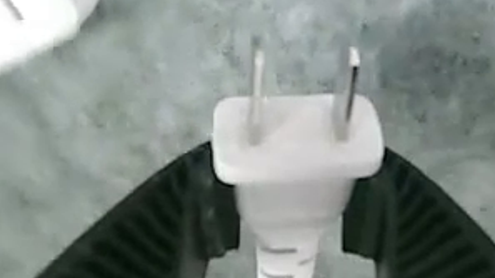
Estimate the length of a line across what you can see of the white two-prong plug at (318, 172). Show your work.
Physical size: about 2.5 cm
Edges: (215, 172), (375, 172)
Size in the image = 375 - 215 = 160 px
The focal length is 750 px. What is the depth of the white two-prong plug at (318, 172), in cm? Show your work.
Depth = focal length * physical size / size in the image = 750 * 2.5 / 160 = 11.7 cm
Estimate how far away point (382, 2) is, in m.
0.149
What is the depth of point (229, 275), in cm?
17.7
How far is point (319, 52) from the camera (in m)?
0.153
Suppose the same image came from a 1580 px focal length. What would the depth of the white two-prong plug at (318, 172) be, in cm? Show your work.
Depth = focal length * physical size / size in the image = 1580 * 2.5 / 160 = 24.7 cm
